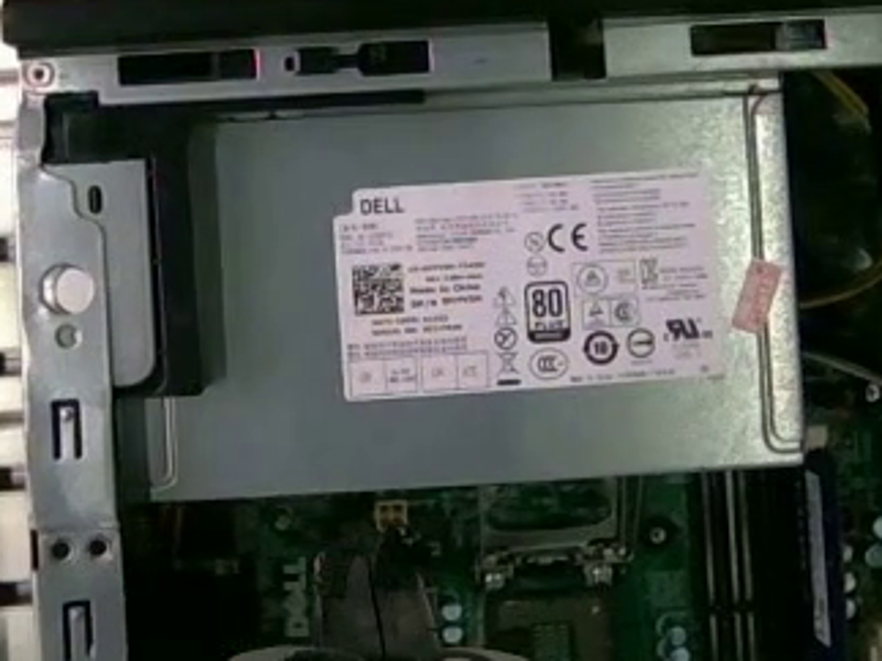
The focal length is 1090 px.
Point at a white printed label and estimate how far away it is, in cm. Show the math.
Location: (479, 288)
Endpoints: (340, 296), (713, 273)
Apparent size = √((713 - 340)² + (296 - 273)²) = 374 px
Real size ≈ 7.6 cm
Depth = focal length × real size / apparent size = 1090 × 7.6 / 374 = 22.1 cm
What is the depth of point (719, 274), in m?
0.22
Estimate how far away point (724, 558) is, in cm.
35.6
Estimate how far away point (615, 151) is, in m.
0.22
